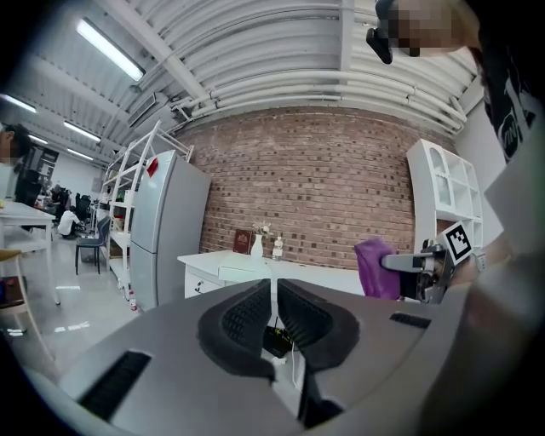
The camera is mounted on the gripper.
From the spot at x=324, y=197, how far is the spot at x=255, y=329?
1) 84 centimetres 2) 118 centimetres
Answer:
2
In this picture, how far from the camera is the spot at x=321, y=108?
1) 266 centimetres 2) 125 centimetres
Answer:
2
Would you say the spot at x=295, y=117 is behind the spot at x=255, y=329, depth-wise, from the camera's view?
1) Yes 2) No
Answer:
1
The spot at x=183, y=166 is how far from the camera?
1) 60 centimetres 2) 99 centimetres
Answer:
2
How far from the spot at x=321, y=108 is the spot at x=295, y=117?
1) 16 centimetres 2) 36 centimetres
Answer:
2
